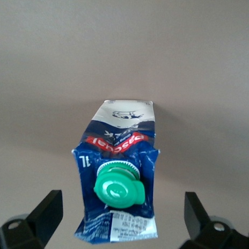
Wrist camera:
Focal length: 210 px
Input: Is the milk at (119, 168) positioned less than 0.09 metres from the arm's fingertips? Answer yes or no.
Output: yes
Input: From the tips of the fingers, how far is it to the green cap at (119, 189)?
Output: I'd put it at 3.0 centimetres.
